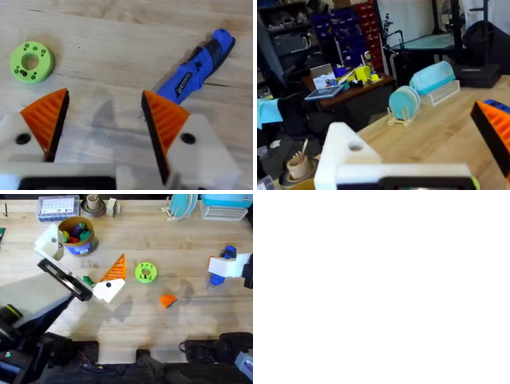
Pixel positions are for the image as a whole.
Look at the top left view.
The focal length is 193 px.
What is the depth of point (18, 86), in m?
0.412
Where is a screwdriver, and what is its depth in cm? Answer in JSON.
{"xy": [197, 71], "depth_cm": 34.4}
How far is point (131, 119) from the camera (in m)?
0.384
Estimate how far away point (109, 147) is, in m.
0.382
